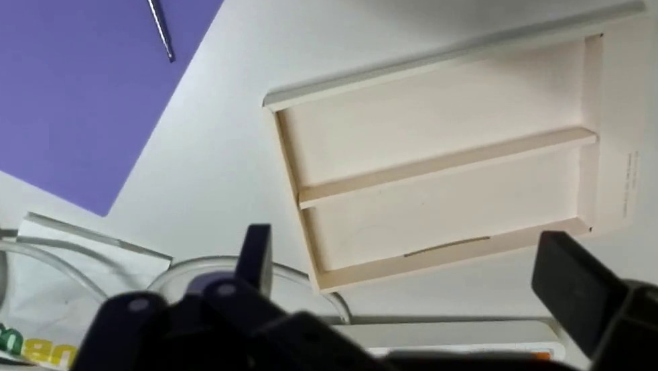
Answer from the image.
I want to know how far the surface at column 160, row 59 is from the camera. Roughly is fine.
roughly 14in

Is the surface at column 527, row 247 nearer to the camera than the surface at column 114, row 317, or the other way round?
the surface at column 114, row 317

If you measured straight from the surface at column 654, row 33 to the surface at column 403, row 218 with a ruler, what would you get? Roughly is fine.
roughly 10in

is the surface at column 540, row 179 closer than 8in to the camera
no

